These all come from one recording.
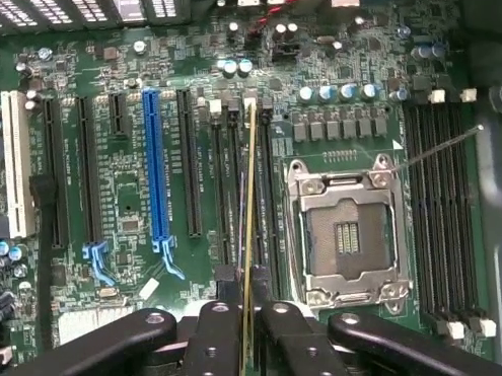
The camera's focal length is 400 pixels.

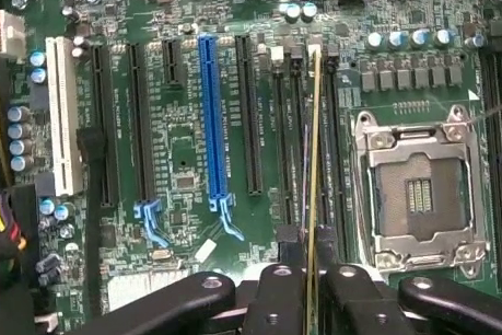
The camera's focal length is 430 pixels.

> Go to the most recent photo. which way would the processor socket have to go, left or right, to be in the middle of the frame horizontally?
left
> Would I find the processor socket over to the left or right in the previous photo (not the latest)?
right
